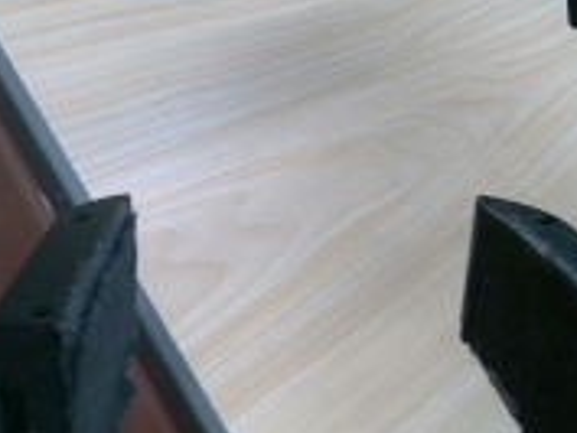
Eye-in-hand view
1. By what amount is the point at (376, 56) deeper than the point at (444, 385)?
0.080 m
2. depth from camera for the point at (409, 294)
0.315 m
3. How far is the point at (177, 40) from where the picture was taken?
0.315 m
4. what's the real distance the point at (409, 294) to the point at (376, 56)
0.137 m
5. Next, the distance between the point at (177, 40) and the point at (1, 99).
0.164 m
6. between the point at (1, 99) and the point at (484, 190) which is further from camera
The point at (484, 190)
7. Give me the range from the camera to the point at (497, 310).
0.095 m
